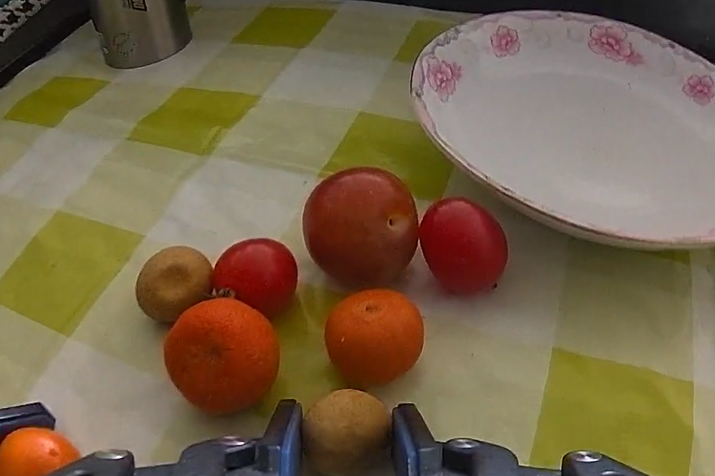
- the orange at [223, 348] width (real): 36 millimetres
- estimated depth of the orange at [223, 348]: 160 millimetres
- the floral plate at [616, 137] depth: 249 millimetres
